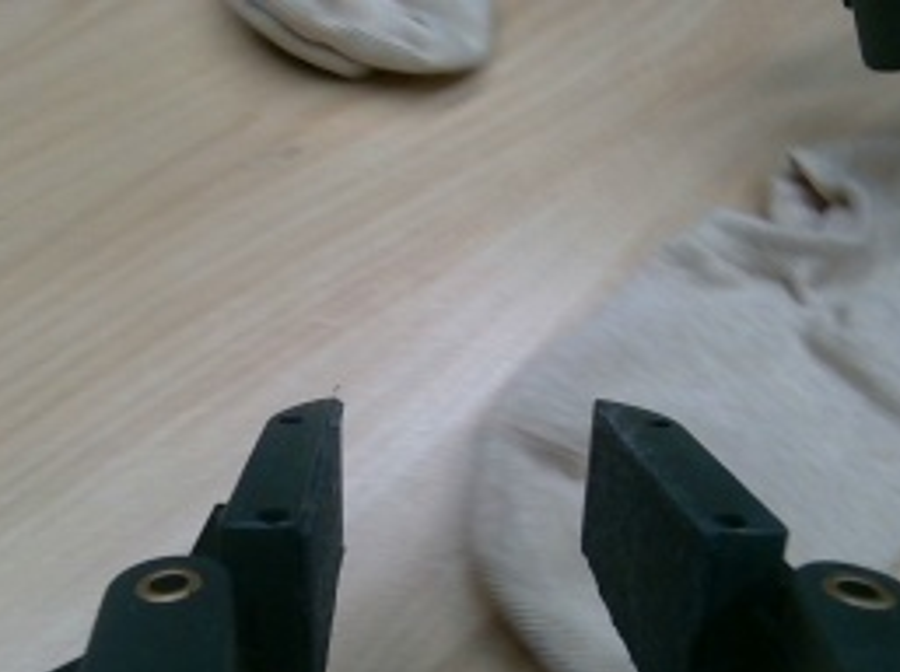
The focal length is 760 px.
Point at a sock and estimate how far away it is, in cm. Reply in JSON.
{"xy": [807, 351], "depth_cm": 17.1}
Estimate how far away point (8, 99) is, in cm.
23.0
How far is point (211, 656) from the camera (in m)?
0.059
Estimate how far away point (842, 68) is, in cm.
23.7
